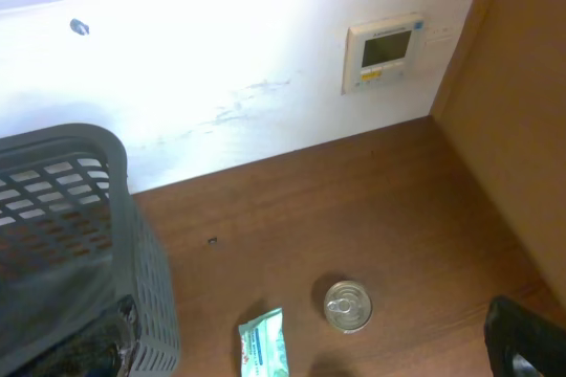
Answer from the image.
Input: open gripper how much for the can at column 349, row 308? Give it in cm. Roughly is fine. Answer in JSON.
Output: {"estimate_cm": 7}
Input: What's the camera depth reading for the basket at column 73, row 257? Give it in cm. Roughly is fine. Answer in JSON.
Output: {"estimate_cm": 54}
Input: What's the distance from my viewpoint to the pale green wipes pack at column 262, row 340? Give it in cm. Roughly is fine. Answer in JSON.
Output: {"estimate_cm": 49}
Input: Quick check: how far is the pale green wipes pack at column 262, row 340 from the basket at column 73, row 257? Give it in cm. Roughly is fine. Answer in JSON.
Output: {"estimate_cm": 33}
Input: From where this photo was taken, how far away is the can at column 349, row 308? Give it in cm. Roughly is fine. Answer in JSON.
Output: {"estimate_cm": 52}
